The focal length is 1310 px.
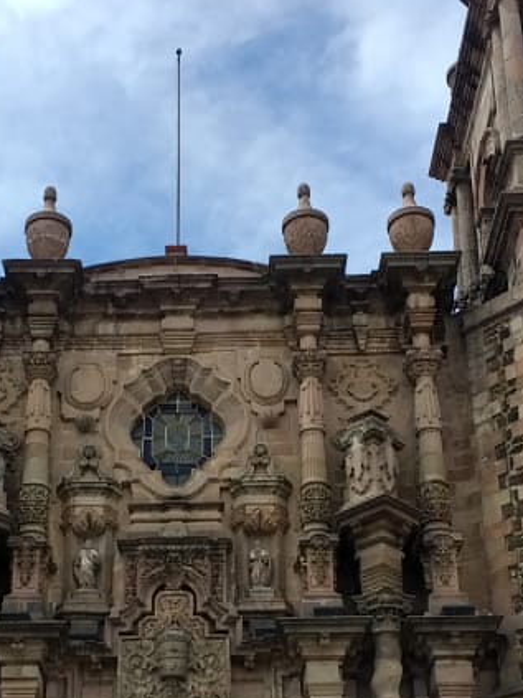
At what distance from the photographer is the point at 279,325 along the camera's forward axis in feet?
59.6

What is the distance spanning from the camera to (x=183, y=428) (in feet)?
57.7

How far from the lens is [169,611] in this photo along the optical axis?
15.6 meters

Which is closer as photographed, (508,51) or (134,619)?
(134,619)

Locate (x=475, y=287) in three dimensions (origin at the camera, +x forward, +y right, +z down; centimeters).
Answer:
(2088, 331, -90)

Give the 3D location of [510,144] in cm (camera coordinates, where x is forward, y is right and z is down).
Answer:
(1895, 342, -276)

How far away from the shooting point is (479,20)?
894 inches

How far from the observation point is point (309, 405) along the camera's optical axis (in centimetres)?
1707

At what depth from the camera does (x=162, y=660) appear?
1505cm

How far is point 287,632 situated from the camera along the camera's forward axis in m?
15.1

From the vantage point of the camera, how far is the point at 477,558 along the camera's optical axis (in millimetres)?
16370

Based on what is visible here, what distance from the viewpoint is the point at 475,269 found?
74.8ft

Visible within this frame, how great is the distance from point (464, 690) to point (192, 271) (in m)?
7.05

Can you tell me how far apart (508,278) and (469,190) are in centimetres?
628

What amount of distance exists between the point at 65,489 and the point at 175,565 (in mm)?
1836

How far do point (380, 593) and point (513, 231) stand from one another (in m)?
5.62

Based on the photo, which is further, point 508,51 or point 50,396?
point 508,51

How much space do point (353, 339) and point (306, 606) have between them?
4170 millimetres

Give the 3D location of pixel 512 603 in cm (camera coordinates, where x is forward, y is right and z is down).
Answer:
(1563, 301, 304)

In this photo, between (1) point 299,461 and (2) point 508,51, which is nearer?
(1) point 299,461

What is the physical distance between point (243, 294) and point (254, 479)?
2903 mm
